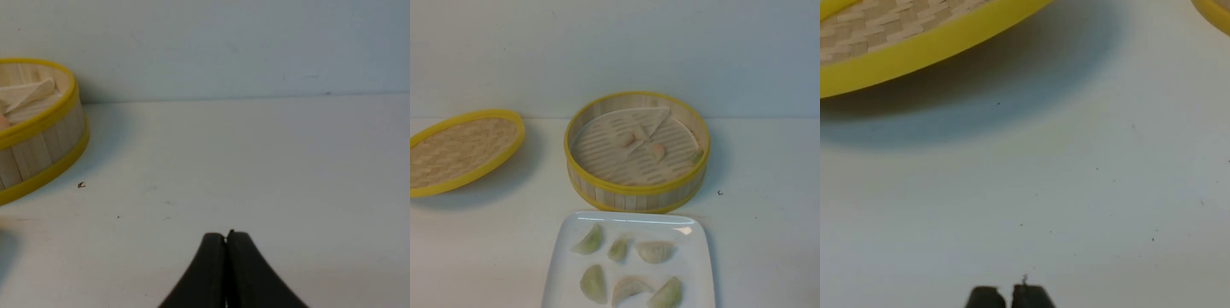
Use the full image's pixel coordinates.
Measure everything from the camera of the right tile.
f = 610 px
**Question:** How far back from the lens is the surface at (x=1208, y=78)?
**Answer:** 0.398 m.

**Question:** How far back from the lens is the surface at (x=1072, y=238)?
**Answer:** 0.303 m.

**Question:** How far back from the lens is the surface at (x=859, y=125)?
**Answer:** 0.394 m.

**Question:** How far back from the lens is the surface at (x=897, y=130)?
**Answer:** 0.386 m.

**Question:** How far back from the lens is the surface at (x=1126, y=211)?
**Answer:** 0.314 m.

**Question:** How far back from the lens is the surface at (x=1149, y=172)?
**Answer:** 0.335 m.

